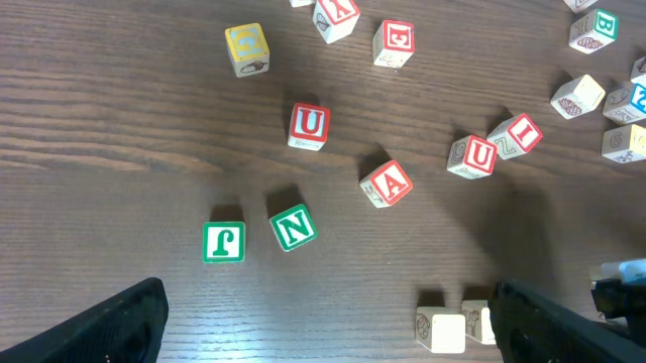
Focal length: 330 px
If the green-bordered airplane cube at pixel 596,29 slid into the red-lettered cube at pixel 387,185, which way would the red-lettered cube at pixel 387,185 get knocked from the camera's view, left or right?
[1] right [2] left
2
Which direction, right or left as seen in the image, should the green-bordered airplane cube at pixel 596,29 be nudged to get it closer to the red-lettered cube at pixel 387,185?
[1] left [2] right
1
Pushing the green-faced cube at pixel 223,232 from its right side in the image, would it travel toward the edge or the middle of the photo?
[1] the middle [2] the edge
2
Suppose the image were accidentally flipped top-to-bottom. On which side of centre would the green-faced cube at pixel 223,232 then be, right or left?
[1] right [2] left
2
